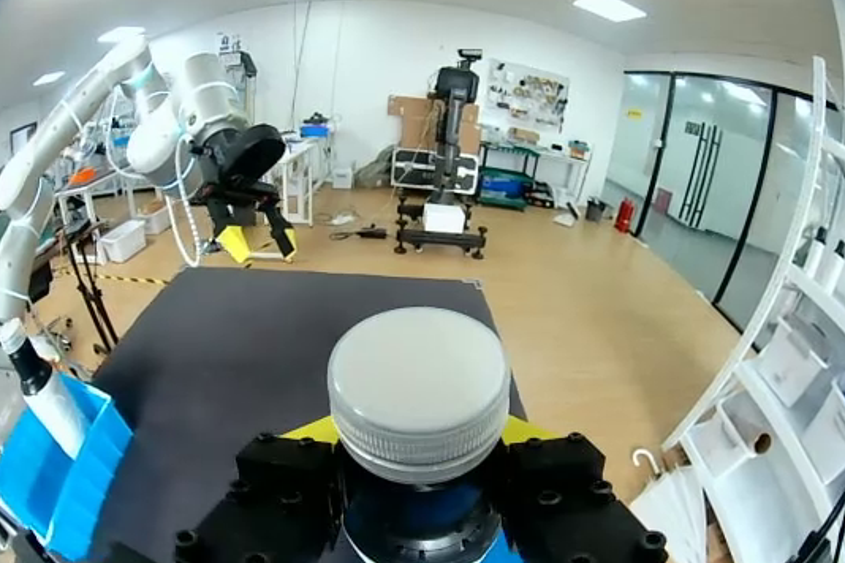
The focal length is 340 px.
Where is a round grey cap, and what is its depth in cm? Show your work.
Pixel: (418, 381)
Edges: (329, 396), (507, 396)
Span in pixels = 507 - 329 = 178 px
Real span ≈ 4.0 cm
Distance = focal length * real span / span in pixels = 340 * 4.0 / 178 = 7.6 cm
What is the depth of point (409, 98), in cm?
350.1
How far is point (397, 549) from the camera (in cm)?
8.1
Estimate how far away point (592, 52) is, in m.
3.370
